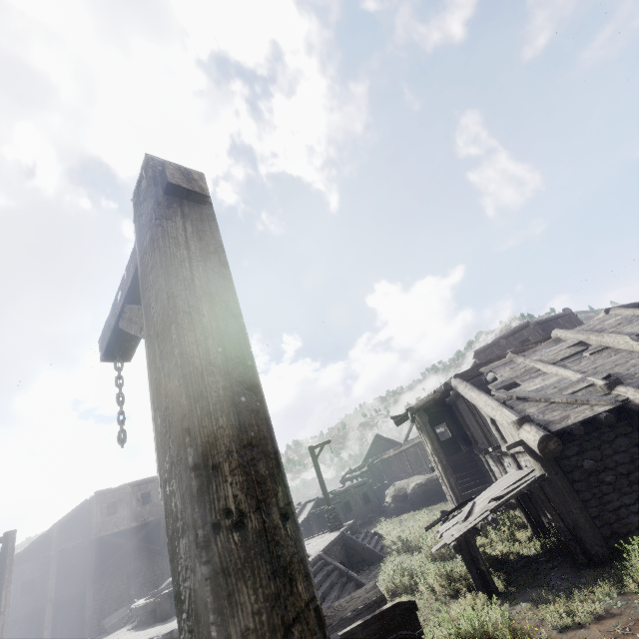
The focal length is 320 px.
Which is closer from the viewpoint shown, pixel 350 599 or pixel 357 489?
pixel 350 599

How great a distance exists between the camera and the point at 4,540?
12469 mm

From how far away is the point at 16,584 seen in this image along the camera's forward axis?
908 inches

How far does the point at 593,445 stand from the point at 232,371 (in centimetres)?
1058

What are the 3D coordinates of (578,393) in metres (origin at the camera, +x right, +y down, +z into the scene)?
(7.31, 2.10, 9.02)

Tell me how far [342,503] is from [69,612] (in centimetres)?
2293

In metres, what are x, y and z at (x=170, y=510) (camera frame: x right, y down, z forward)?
(-0.43, 0.55, 0.92)

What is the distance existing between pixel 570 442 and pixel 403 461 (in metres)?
32.7

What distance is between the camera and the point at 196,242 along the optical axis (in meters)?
1.37

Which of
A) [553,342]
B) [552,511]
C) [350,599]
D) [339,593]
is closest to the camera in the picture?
[350,599]

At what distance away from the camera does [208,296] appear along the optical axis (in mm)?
1224

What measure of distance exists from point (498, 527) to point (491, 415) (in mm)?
4999

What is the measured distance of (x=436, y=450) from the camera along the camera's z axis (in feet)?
43.9

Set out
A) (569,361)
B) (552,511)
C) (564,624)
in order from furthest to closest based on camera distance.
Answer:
(569,361) → (552,511) → (564,624)

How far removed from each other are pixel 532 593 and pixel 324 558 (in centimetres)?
733

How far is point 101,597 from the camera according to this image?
2300 cm

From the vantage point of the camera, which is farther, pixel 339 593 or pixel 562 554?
pixel 339 593

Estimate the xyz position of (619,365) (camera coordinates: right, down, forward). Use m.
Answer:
(8.91, 1.38, 9.49)

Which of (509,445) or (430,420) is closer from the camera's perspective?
(509,445)

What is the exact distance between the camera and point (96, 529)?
76.9ft

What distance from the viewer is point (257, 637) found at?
2.35 ft

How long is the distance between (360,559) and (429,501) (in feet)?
43.1

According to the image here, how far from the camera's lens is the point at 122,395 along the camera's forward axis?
2086 millimetres
